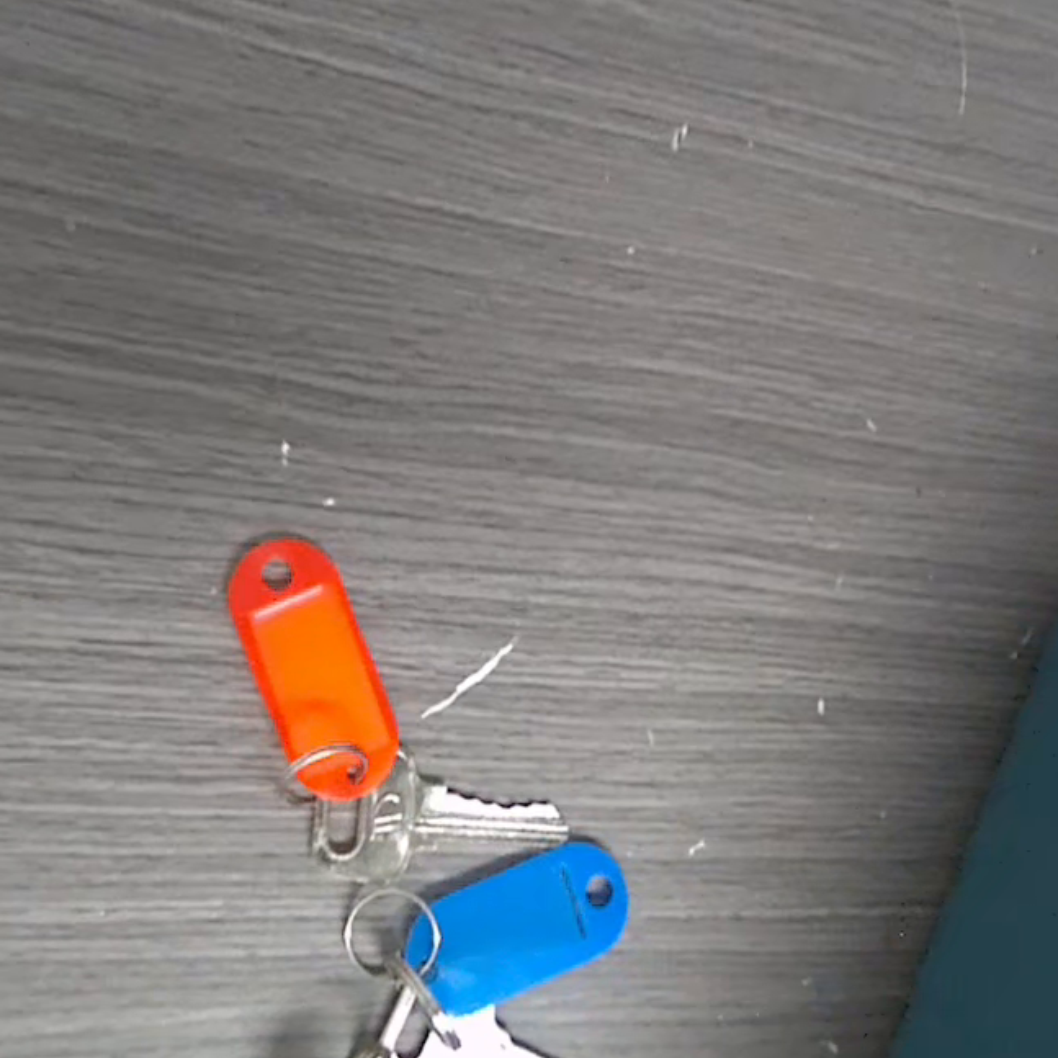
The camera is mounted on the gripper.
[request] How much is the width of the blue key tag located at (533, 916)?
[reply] The real width of the blue key tag located at (533, 916) is roughly 0.02 metres.
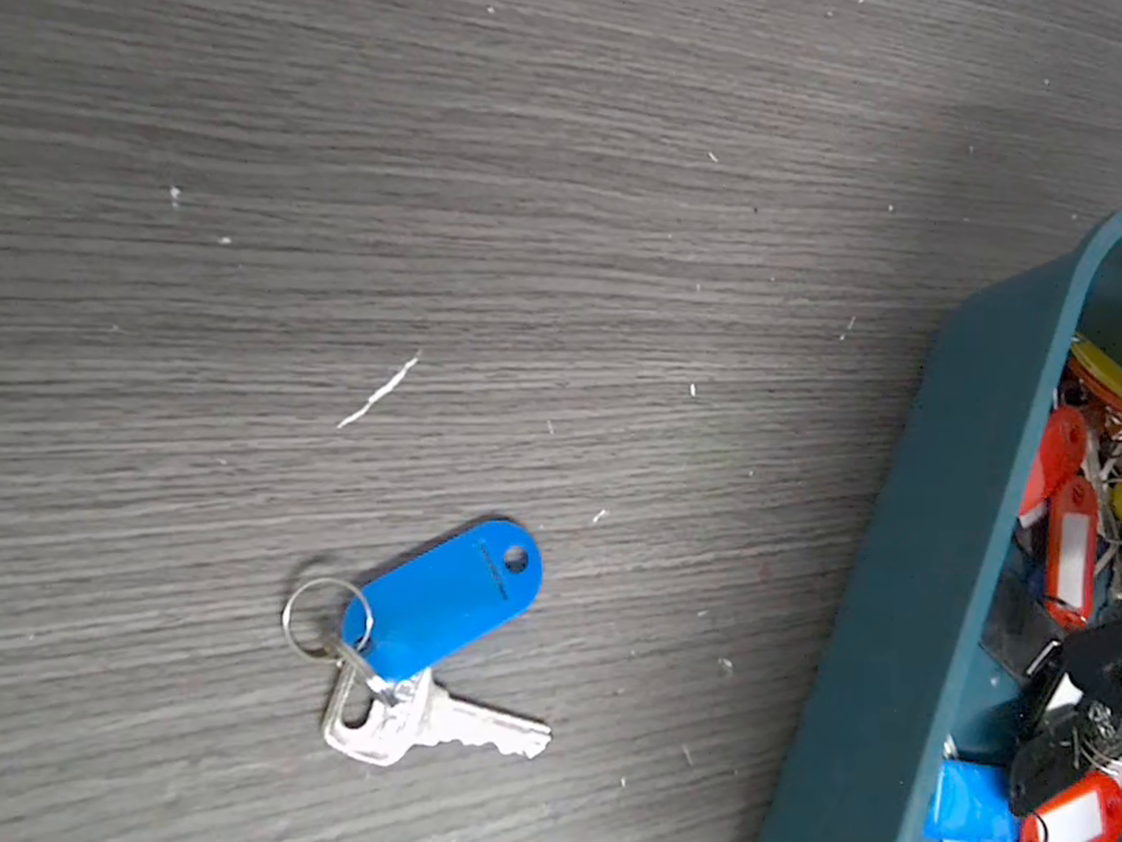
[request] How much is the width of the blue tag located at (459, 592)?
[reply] The real width of the blue tag located at (459, 592) is roughly 0.02 metres.
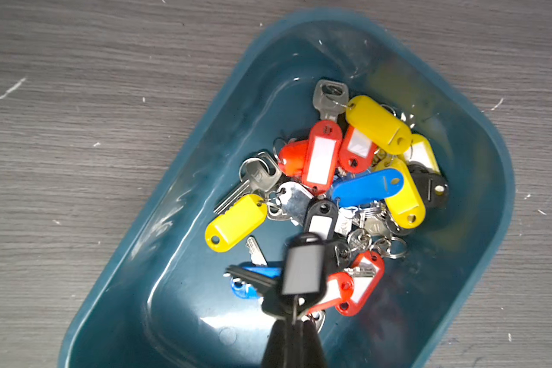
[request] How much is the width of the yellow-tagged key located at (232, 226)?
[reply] The real width of the yellow-tagged key located at (232, 226) is roughly 0.02 metres.
